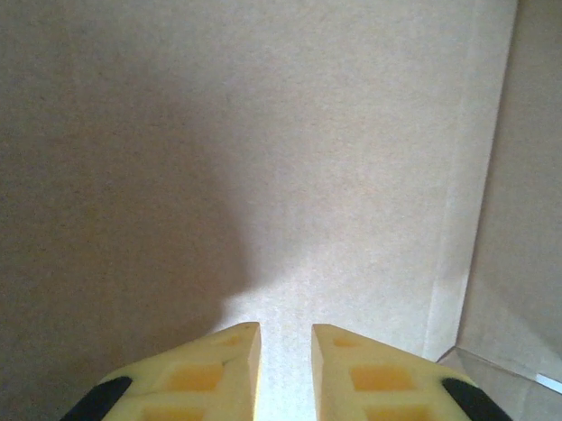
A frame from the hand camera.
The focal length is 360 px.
1. Which is nearer to us in this shot, the spot at pixel x=114, y=35 or the spot at pixel x=381, y=334?
the spot at pixel x=114, y=35
2. If I drew a straight line from the spot at pixel x=390, y=241 to the spot at pixel x=415, y=74, how long would it be?
0.069 metres
3. What distance is the spot at pixel x=390, y=241 from the camera at?
0.155 metres
4. How much distance separates the camera from the spot at pixel x=290, y=285?
0.119 metres
5. depth from camera for the spot at pixel x=331, y=308
0.138 metres
6. Work out how far the spot at pixel x=415, y=74 is from the camera's viewpoint.
0.139 metres
7. Camera-to-spot at pixel x=136, y=347 range?
0.086 metres
